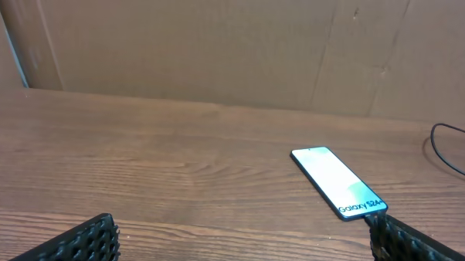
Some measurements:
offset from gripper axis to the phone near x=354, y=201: right by 16.0 centimeters and down by 15.4 centimeters
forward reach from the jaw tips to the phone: 19.9 centimeters
